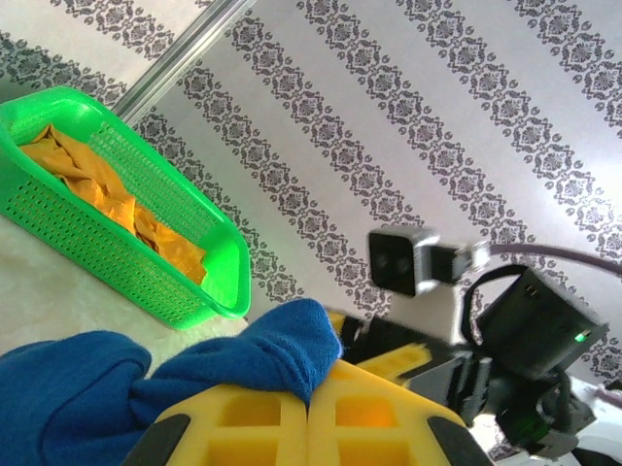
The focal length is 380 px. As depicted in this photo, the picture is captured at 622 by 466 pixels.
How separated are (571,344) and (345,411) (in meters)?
0.243

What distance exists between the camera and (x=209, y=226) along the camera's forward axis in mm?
696

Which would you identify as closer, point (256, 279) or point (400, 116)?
point (400, 116)

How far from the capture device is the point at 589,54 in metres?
0.624

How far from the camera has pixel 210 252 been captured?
2.290ft

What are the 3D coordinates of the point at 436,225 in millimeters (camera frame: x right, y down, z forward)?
(246, -20, 710)

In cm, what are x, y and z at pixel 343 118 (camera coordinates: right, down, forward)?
(7.3, -21.9, 71.2)

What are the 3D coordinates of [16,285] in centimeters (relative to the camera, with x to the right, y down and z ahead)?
(-29.7, 5.1, 38.9)

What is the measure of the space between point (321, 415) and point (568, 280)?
779mm

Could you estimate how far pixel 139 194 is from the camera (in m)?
0.640

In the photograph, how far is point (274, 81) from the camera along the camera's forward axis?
725mm

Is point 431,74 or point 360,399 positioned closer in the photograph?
point 360,399

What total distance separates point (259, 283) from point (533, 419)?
0.574 m

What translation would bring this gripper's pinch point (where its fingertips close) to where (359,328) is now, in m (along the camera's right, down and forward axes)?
(0.036, 0.029, 0.167)

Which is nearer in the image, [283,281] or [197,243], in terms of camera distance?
[197,243]

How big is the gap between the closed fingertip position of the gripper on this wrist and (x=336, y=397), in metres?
0.024

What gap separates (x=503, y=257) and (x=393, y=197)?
230mm

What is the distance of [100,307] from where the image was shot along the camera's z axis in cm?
46.0

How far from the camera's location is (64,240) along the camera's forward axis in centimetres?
44.0

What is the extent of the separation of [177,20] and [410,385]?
2.381ft

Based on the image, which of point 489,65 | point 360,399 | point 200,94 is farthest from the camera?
point 200,94

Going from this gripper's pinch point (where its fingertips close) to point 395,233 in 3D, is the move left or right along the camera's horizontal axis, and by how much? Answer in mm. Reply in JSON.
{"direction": "right", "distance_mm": 57}

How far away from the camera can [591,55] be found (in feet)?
2.046

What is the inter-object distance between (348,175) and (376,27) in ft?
0.872

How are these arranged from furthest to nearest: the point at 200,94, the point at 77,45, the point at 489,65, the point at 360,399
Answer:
the point at 200,94 → the point at 489,65 → the point at 77,45 → the point at 360,399

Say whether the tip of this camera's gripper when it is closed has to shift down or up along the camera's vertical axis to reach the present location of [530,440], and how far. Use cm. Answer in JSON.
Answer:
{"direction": "down", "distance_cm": 11.7}

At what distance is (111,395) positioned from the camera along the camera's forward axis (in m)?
0.092
